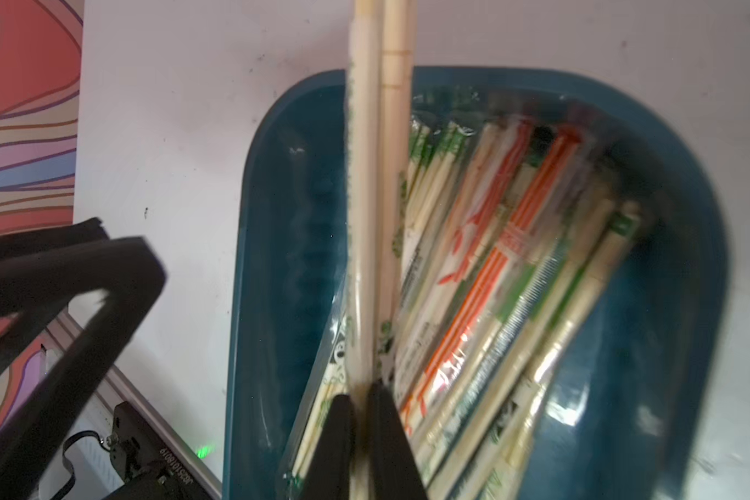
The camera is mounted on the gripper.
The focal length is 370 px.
L/R offset from the gripper to the storage box @ (278, 228) (cm; positive means left): +5.1
forward distance from the fingertips along the gripper's axis to the storage box @ (278, 228) (cm): 11.2
